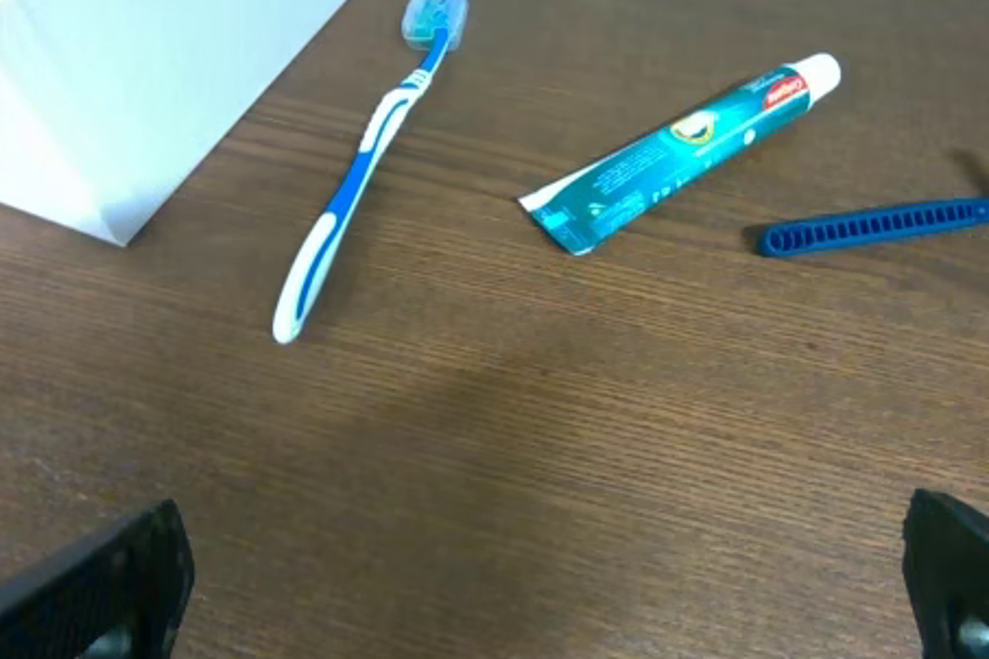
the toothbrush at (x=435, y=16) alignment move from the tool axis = left 4.3cm, up 4.7cm
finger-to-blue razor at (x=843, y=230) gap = 20.5cm
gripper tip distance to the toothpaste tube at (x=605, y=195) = 17.5cm
